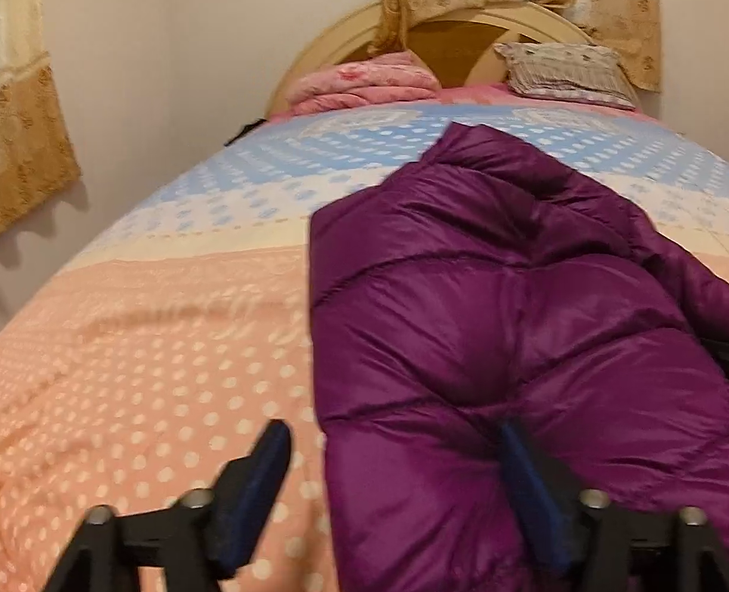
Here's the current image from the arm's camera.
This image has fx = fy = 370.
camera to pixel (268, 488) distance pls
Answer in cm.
8 cm
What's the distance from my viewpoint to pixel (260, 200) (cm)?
50 cm
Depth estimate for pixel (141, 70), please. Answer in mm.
1333 mm
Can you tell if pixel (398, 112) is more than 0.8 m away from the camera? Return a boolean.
True
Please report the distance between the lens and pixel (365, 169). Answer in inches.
21 in
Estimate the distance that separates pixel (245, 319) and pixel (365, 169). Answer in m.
0.34 m
